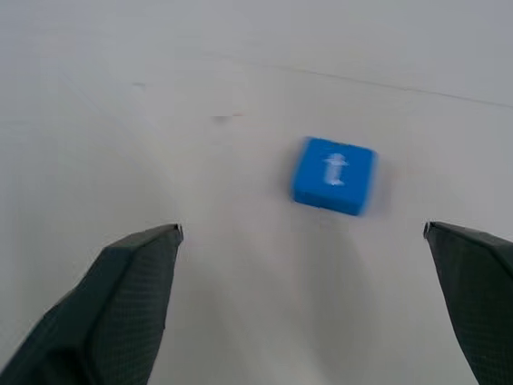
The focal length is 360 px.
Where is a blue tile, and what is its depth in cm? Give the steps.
Location: (333, 174)
Opposite edges: (297, 167), (370, 184)
Size in the image = √((370 - 297)² + (184 - 167)²) = 75 px
Real size ≈ 3.1 cm
Distance from the camera = focal length · real size / size in the image = 360 · 3.1 / 75 = 14.9 cm
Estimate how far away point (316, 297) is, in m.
0.129
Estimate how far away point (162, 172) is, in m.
0.163
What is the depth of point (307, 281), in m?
0.133
